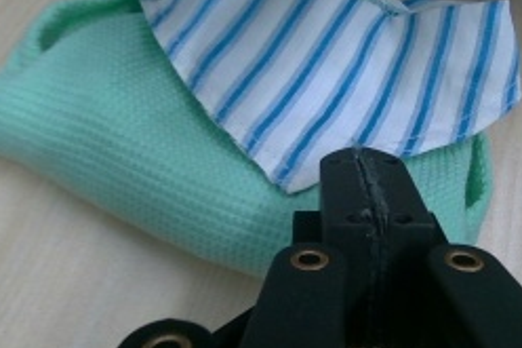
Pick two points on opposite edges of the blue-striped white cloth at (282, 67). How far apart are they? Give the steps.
Real span: about 11.3 cm
Endpoints: (156, 36), (493, 119)
Span in the image = sqrt((493 - 156)^2 + (119 - 36)^2) = 347 px
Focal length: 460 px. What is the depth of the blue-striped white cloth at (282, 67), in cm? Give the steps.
Distance = focal length * real span / span in the image = 460 * 11.3 / 347 = 15.0 cm
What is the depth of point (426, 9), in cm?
17.4
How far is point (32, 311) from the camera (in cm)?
13.8
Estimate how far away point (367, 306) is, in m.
0.08
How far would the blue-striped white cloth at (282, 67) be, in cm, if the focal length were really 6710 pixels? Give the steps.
Distance = focal length * real span / span in the image = 6710 * 11.3 / 347 = 218.5 cm
